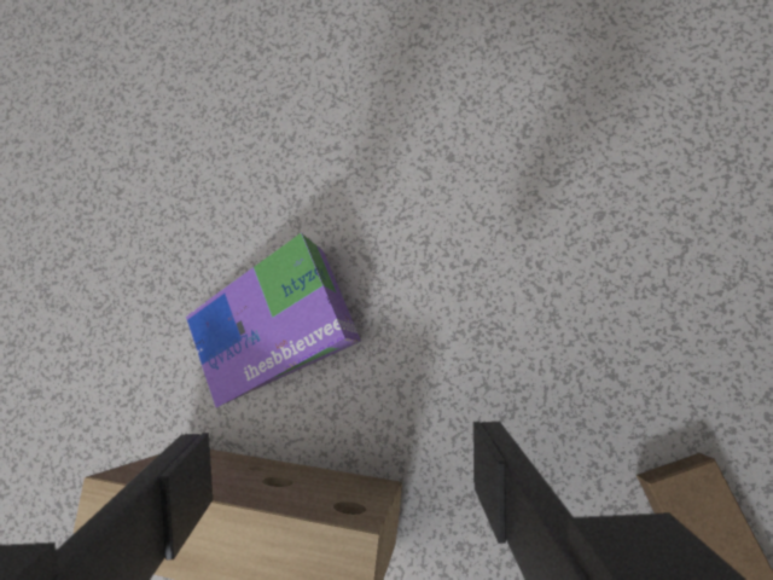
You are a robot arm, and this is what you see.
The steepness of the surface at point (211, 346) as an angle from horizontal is 21 deg.
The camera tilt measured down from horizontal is 77 deg.
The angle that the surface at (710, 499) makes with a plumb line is 90 deg.
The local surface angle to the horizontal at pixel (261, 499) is 90 deg.
